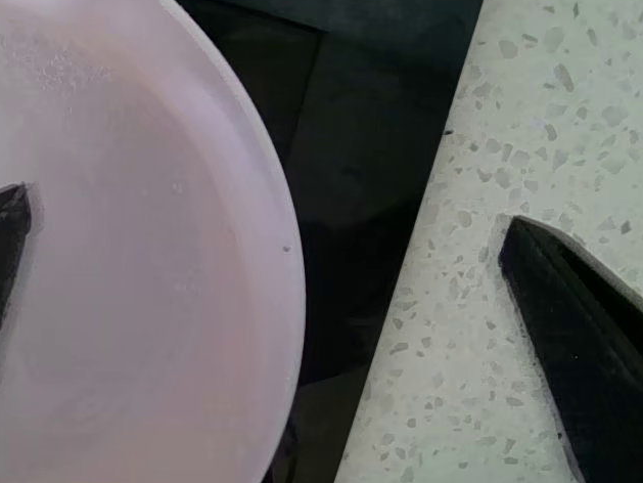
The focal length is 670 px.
Prompt: I'm wondering how far the surface at (591, 137) is from the surface at (438, 19).
Response: It's about 49 mm.

Prompt: I'm wondering how far the surface at (609, 89) is from the surface at (380, 218).
Response: It's about 64 mm.

Prompt: I'm wondering how far the surface at (589, 113) is from the surface at (634, 25).
Response: It's about 23 mm.

